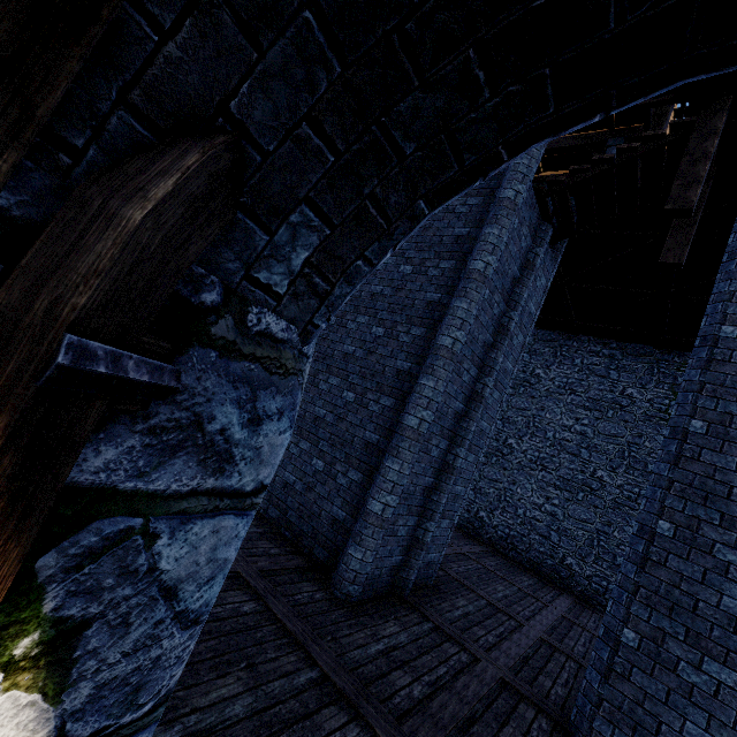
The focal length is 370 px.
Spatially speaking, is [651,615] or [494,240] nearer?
[651,615]

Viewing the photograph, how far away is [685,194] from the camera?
5789 mm

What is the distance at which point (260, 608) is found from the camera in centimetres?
464

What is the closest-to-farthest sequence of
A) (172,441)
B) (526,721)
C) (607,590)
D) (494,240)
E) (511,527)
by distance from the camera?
(172,441)
(526,721)
(494,240)
(607,590)
(511,527)

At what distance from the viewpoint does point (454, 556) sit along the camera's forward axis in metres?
11.2

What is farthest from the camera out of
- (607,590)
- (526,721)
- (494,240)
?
(607,590)

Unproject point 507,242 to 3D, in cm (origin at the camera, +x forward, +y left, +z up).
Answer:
(681, -256, 233)

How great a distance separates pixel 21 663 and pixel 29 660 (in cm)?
2

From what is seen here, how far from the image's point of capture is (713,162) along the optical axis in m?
6.74

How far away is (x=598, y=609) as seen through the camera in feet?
41.4

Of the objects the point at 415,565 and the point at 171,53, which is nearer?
the point at 171,53

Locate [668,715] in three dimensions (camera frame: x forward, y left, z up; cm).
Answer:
(443, -361, -417)

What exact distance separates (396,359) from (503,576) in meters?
8.52

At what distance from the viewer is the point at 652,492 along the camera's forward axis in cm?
533

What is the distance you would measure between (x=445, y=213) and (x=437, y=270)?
4.64 feet

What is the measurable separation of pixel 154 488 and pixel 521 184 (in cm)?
754

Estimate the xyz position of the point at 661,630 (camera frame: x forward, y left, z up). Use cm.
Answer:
(471, -374, -335)

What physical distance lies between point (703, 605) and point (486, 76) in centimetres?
641

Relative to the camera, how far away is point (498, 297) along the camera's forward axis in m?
7.10

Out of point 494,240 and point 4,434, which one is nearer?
point 4,434

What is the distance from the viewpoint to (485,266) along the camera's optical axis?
6.54 meters

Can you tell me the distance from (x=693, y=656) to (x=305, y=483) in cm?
611

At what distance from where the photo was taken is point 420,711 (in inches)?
161
